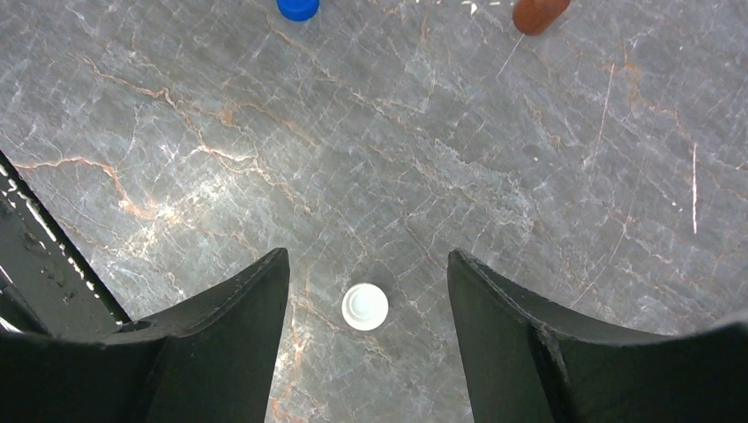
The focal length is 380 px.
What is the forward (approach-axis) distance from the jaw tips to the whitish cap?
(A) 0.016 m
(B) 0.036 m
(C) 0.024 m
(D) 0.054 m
B

